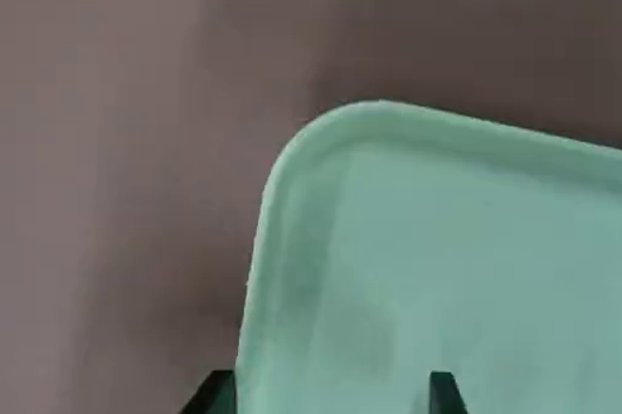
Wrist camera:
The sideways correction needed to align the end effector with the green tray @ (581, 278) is 3.3 in right.
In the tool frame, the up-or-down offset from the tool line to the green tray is 1.3 in up.
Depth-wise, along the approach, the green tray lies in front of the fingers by 0.6 in.
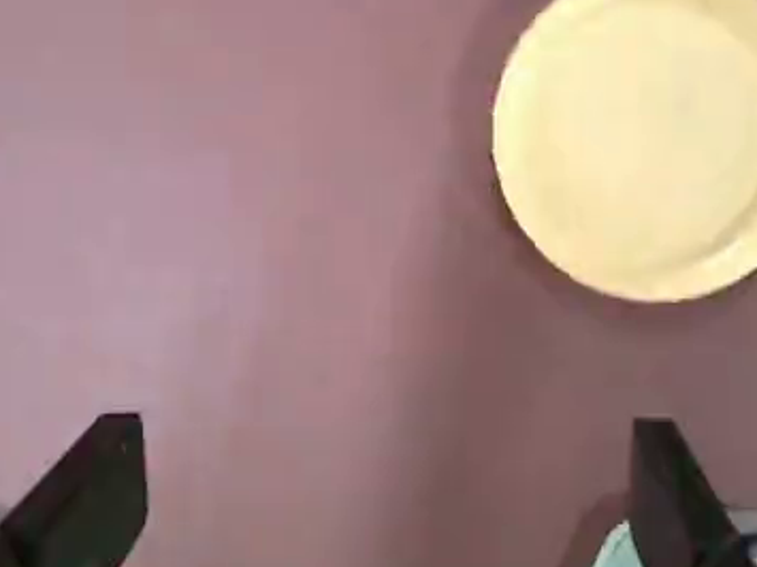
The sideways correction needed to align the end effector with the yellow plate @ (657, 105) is 5.1 in right.
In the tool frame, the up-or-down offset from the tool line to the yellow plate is 1.6 in up.
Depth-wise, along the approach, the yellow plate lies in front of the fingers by 12.9 in.
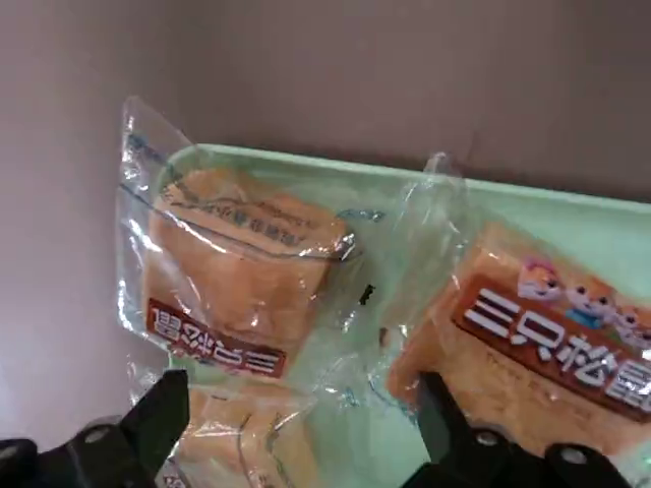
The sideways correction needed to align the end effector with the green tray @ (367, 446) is 1.2 in right.
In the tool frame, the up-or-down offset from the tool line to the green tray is 2.6 in down.
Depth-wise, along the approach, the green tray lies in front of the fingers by 2.1 in.
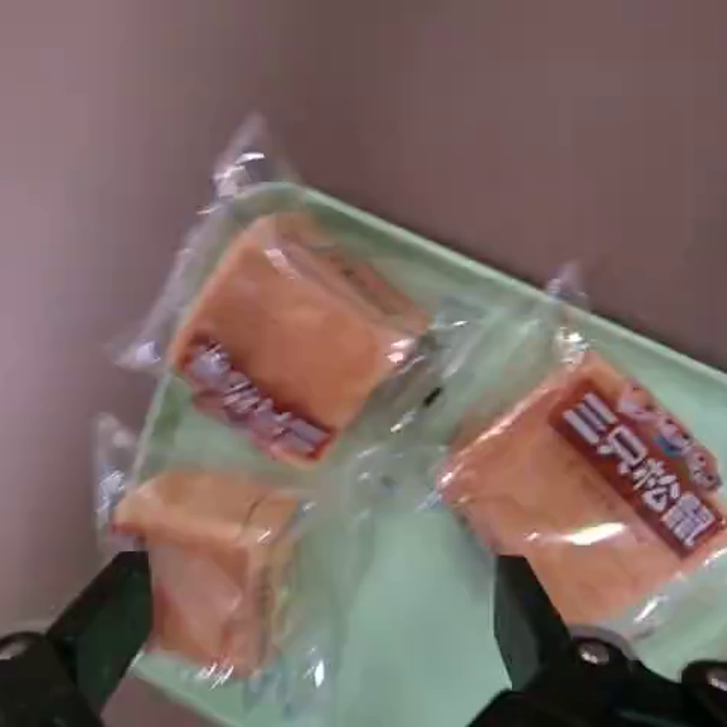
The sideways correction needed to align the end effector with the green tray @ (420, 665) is 1.4 in right.
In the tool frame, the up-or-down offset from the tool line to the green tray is 3.9 in down.
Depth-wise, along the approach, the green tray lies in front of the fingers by 4.1 in.
